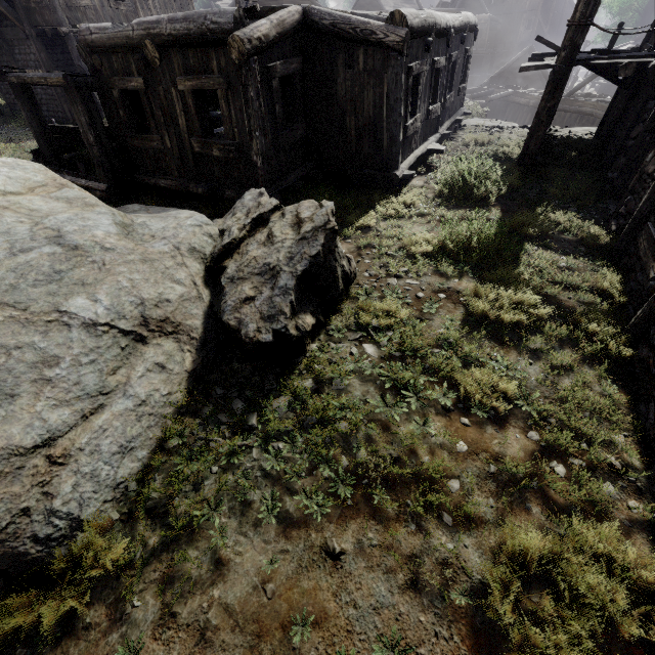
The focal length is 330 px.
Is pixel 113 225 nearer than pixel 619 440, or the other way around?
pixel 619 440

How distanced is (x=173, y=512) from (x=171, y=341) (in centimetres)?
186

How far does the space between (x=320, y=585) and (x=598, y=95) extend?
43493mm

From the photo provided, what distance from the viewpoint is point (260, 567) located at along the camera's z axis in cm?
263

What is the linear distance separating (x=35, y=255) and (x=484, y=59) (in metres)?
61.4

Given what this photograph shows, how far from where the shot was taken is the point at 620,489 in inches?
117

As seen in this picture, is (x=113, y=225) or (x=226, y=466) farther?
(x=113, y=225)

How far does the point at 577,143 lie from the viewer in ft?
35.7

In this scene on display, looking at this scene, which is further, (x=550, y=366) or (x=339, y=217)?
(x=339, y=217)

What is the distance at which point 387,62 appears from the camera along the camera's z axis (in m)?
7.01

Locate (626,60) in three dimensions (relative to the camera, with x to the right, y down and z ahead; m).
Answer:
(6.96, -6.20, 7.61)

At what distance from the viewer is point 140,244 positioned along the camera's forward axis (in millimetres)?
4312

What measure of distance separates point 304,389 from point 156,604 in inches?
87.6

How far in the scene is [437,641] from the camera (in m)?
2.28

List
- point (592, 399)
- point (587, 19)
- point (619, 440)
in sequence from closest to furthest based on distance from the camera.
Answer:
point (619, 440) → point (592, 399) → point (587, 19)

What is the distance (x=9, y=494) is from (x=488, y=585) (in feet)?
12.2

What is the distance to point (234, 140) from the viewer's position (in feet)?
23.3

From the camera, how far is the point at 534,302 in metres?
4.63

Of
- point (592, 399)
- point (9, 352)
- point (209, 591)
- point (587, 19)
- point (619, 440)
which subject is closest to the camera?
point (209, 591)

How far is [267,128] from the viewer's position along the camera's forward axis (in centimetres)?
705

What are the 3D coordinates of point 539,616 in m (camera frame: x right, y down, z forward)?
(1.51, 2.05, 2.33)

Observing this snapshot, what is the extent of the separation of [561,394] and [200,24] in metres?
8.42

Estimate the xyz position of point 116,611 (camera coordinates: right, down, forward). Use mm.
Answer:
(-1584, 2129, 2455)
